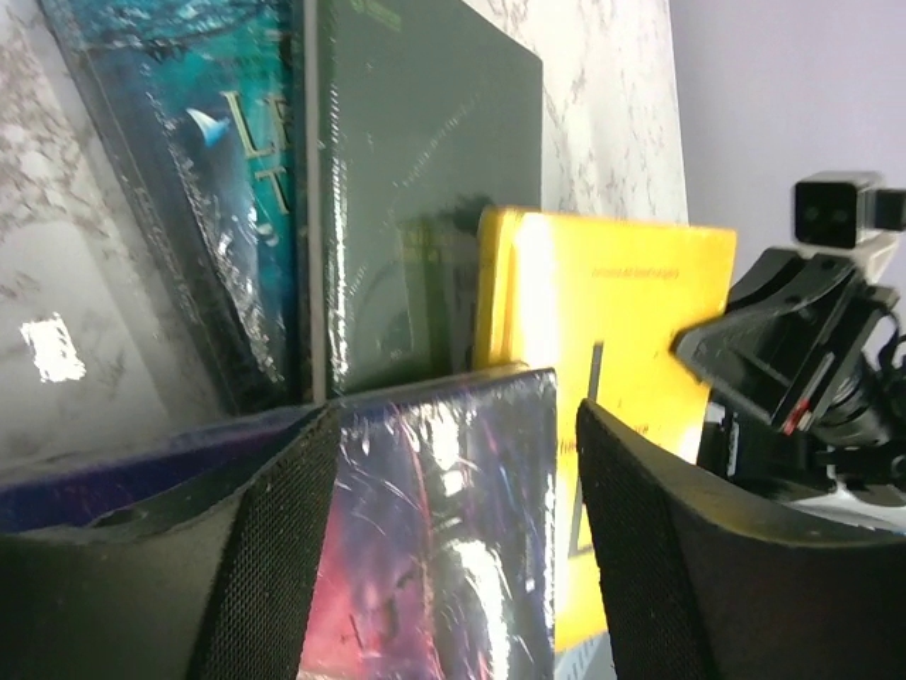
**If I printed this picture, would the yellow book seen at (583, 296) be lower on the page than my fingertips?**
No.

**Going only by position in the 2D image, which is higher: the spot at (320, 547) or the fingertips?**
The fingertips.

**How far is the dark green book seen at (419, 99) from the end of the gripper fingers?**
4.9 in.

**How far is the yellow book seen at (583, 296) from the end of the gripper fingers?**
4.2 in.

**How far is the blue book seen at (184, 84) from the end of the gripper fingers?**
4.5 in.

